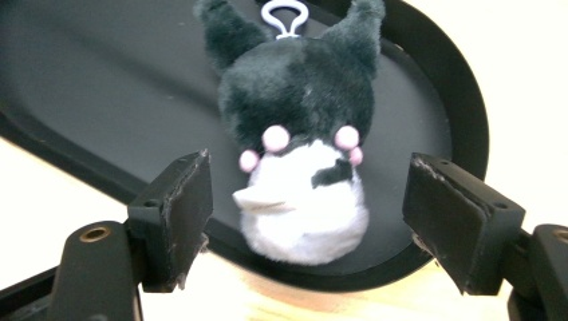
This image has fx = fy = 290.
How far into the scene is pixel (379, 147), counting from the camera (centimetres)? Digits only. 16.4
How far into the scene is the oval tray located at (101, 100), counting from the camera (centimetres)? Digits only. 16.6
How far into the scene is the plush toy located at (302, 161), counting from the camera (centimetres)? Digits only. 11.2
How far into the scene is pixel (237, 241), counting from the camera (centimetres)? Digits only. 15.4
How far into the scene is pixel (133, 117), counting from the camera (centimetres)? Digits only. 16.5
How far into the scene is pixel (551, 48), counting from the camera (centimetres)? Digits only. 18.1
